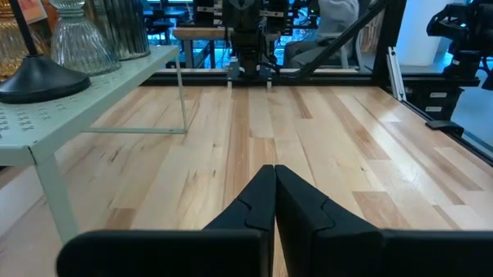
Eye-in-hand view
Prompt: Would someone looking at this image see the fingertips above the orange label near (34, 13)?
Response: no

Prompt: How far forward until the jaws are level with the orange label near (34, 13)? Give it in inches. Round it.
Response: approximately 9 inches

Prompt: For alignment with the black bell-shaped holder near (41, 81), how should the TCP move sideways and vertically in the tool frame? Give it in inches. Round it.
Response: left by 7 inches / up by 1 inch

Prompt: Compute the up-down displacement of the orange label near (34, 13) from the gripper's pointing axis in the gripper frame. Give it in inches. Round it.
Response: up by 3 inches

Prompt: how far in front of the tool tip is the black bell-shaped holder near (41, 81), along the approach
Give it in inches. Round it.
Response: approximately 4 inches

